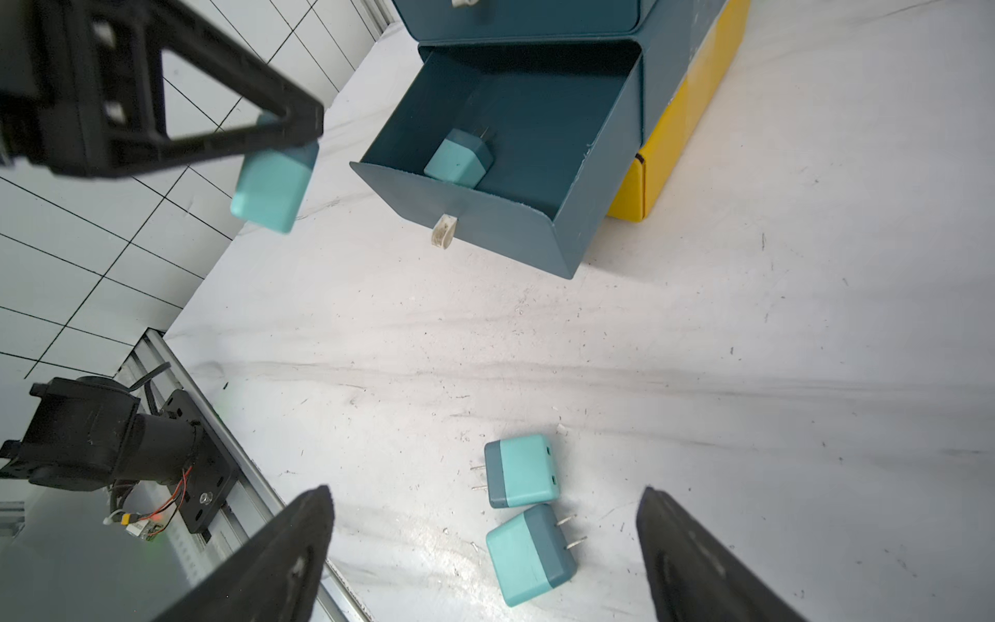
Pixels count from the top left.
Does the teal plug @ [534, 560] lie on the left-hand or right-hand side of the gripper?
Right.
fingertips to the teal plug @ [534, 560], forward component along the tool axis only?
About 6.6 cm.
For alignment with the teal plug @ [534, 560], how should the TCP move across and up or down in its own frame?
2.9 cm right, 13.6 cm down.
